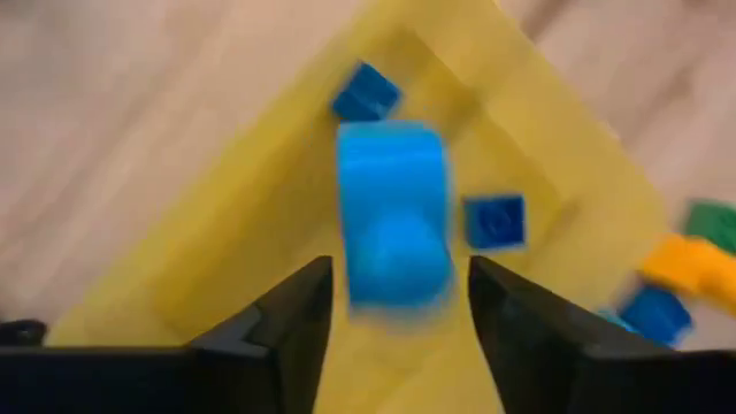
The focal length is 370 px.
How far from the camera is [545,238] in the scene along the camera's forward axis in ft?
0.836

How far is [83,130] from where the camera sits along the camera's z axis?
213mm

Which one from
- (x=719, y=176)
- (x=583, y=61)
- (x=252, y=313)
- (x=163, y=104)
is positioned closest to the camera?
(x=252, y=313)

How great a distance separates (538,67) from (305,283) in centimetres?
22.6

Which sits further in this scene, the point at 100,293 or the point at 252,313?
the point at 100,293

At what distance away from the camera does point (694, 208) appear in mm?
265

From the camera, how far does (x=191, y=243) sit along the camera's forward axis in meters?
0.228

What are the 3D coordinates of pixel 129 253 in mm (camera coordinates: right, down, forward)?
(-147, 26, 225)

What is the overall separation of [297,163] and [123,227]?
0.111m

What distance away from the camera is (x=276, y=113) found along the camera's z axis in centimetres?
22.4

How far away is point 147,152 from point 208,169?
0.118 feet

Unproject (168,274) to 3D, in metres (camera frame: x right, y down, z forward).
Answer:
(-0.125, 0.040, 0.229)

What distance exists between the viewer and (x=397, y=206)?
0.112 metres

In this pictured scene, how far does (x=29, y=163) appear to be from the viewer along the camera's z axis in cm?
21.2

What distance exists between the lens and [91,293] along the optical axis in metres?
0.226

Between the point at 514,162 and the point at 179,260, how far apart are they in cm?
22.2

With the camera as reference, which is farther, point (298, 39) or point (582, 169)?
point (582, 169)
